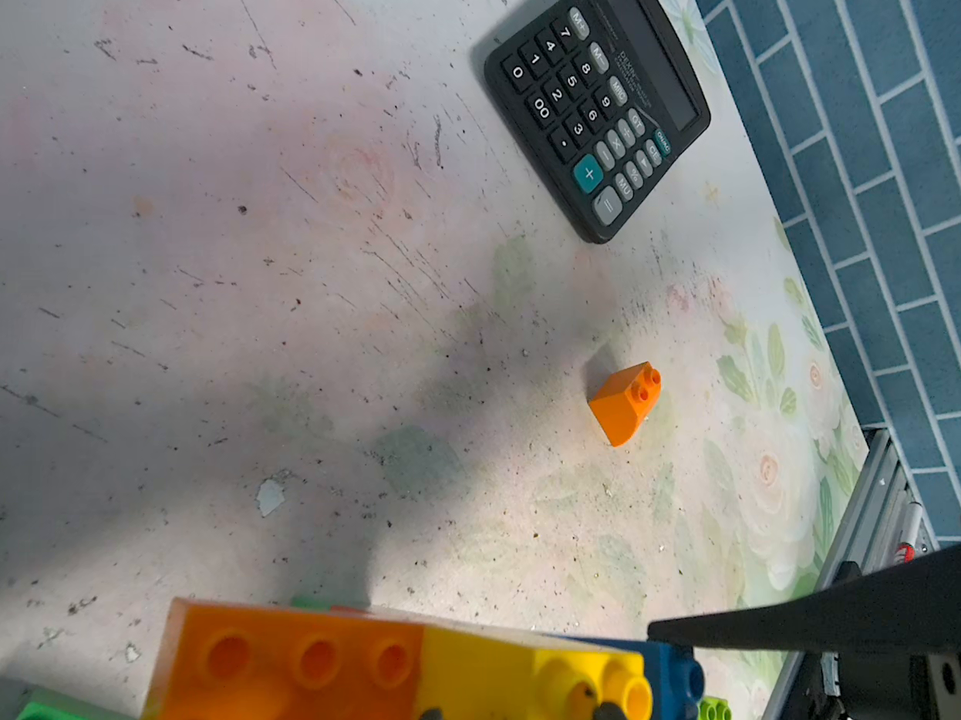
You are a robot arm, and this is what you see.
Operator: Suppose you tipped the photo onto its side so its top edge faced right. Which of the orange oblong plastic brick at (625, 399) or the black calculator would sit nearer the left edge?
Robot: the orange oblong plastic brick
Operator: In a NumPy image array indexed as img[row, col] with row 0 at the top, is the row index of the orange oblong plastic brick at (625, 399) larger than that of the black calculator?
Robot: yes
